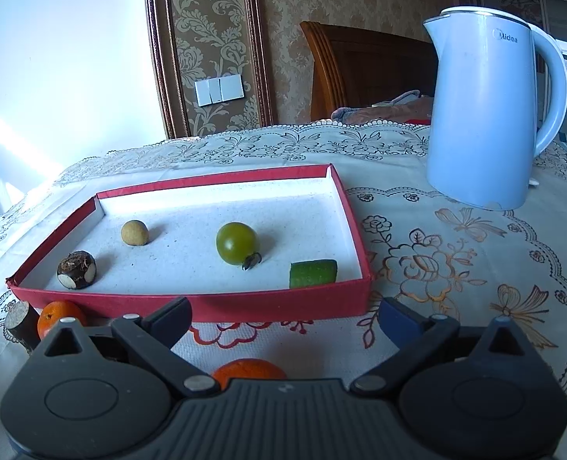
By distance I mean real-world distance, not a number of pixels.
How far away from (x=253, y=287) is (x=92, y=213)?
0.264 m

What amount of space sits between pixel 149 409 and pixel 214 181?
302 millimetres

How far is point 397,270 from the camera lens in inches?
8.34

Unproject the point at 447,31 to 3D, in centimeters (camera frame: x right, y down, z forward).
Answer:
(18.0, -21.8, 22.7)

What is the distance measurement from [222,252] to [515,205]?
33.2cm

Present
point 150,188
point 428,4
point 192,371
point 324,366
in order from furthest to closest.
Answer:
1. point 428,4
2. point 150,188
3. point 324,366
4. point 192,371

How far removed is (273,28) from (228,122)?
1.464 ft

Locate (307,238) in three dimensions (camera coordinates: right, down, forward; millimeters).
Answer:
(21, 7, 259)

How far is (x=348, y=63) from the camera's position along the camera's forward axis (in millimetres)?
1111

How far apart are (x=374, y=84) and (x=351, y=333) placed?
1.351m

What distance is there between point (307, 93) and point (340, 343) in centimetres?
121.5

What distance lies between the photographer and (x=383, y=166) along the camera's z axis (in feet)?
1.285

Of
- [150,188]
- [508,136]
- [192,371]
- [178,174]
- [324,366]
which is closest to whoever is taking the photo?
[192,371]

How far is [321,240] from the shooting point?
25.4 cm

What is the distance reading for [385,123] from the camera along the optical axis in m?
0.563

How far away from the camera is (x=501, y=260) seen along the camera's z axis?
0.653 ft

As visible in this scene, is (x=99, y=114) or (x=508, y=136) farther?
(x=99, y=114)

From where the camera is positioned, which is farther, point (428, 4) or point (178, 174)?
point (428, 4)

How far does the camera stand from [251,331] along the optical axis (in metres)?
0.181

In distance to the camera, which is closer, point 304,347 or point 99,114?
point 304,347

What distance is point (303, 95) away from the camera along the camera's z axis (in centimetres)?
117.0

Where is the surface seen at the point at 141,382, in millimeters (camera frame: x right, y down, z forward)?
(-31, 34, 52)

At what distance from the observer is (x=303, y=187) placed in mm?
324
